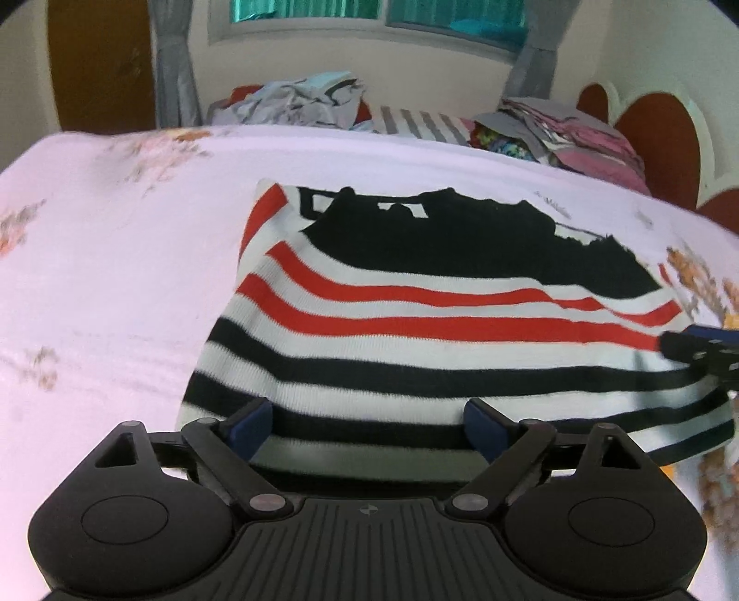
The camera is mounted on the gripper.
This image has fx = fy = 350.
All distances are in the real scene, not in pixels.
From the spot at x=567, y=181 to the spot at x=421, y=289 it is 16 inches.
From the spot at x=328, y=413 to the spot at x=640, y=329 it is 11 inches.
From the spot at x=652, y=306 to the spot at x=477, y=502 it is 13 inches.
